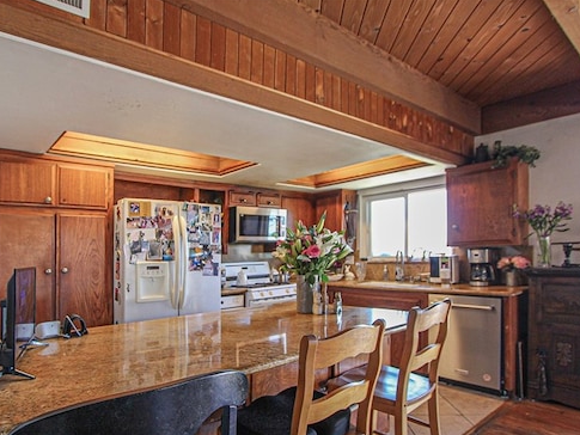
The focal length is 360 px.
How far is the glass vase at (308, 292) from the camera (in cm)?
221.1
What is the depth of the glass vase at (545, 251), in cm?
312.1
